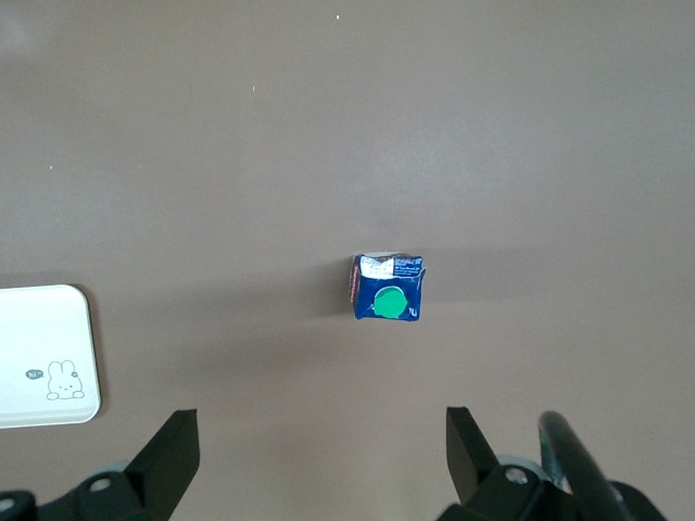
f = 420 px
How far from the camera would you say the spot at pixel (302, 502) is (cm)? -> 67.8
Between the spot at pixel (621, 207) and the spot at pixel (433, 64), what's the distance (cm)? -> 34.9
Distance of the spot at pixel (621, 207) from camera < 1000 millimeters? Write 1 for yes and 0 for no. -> 1
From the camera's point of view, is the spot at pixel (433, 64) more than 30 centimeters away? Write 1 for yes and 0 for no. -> 1
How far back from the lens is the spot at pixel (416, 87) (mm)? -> 605
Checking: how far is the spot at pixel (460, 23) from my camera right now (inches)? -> 23.4
